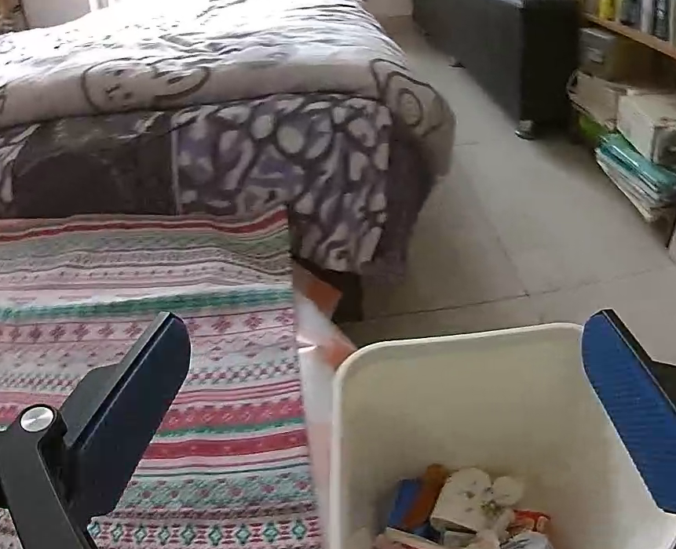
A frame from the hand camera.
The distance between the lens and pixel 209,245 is 52.6 cm.
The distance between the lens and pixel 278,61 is 60.4 cm.
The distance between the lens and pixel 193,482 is 30.5 cm.
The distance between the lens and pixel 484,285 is 81.7 cm.
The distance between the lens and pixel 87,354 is 40.1 cm.
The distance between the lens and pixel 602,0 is 86.7 cm.
